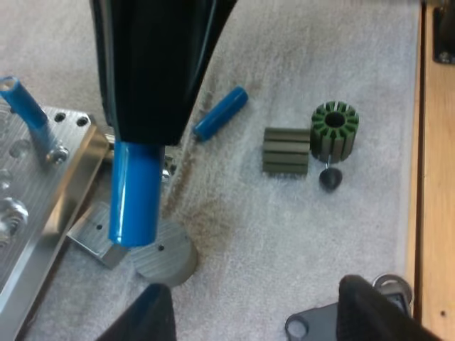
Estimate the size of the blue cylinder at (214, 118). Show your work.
Actual size ~ 6.7 cm
Opposite edges: (197, 136), (244, 91)
Size in pixels = sqrt((244 - 197)**2 + (136 - 91)**2) = 65 px
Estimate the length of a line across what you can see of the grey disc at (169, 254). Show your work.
Actual size ~ 4.6 cm
Opposite edges: (145, 277), (189, 236)
Size in pixels = sqrt((189 - 145)**2 + (277 - 236)**2) = 60 px
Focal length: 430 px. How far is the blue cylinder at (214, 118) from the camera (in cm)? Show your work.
Distance = focal length * actual size / size in pixels = 430 * 6.7 / 65 = 44.3 cm
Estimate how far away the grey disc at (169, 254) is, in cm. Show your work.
Distance = focal length * actual size / size in pixels = 430 * 4.6 / 60 = 33.0 cm
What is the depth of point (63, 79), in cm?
48.1
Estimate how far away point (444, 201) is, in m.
0.37
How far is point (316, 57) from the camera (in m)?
0.46
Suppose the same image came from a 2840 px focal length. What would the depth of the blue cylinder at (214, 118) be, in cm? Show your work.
Distance = focal length * actual size / size in pixels = 2840 * 6.7 / 65 = 292.7 cm
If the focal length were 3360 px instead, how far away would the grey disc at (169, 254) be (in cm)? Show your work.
Distance = focal length * actual size / size in pixels = 3360 * 4.6 / 60 = 257.6 cm
